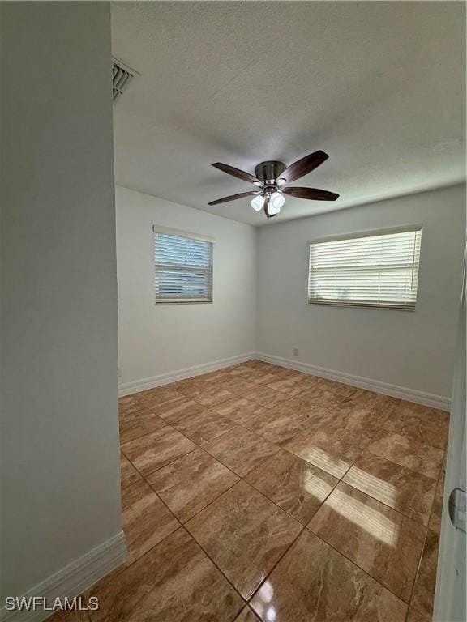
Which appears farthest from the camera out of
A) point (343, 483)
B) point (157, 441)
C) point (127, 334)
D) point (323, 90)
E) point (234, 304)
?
point (234, 304)

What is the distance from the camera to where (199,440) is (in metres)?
2.02

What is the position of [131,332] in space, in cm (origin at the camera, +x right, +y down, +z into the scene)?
(-127, 27, 290)

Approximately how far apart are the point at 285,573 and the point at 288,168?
2.41m

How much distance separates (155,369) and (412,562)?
9.20 ft

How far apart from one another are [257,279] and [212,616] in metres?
3.91

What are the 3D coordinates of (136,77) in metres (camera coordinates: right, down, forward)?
(-0.53, -1.28, 1.27)

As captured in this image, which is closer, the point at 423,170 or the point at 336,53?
the point at 336,53

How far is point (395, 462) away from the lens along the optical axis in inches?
71.0

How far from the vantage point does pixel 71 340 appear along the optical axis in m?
0.91

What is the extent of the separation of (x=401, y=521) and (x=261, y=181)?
2.58 meters

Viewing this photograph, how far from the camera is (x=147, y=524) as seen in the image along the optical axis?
4.23 feet

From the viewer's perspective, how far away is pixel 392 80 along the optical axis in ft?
4.11

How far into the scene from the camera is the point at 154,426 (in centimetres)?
224

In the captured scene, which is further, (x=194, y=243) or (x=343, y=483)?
(x=194, y=243)

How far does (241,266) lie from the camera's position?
4066 millimetres

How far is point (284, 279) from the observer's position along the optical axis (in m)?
3.99

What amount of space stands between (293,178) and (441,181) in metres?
1.72

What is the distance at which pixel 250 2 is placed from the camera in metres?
0.92

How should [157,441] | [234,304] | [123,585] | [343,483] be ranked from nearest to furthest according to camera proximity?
[123,585]
[343,483]
[157,441]
[234,304]

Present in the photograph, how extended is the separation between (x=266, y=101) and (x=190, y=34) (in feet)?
1.76

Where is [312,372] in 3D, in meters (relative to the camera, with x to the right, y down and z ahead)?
(1.24, 0.97, 3.66)
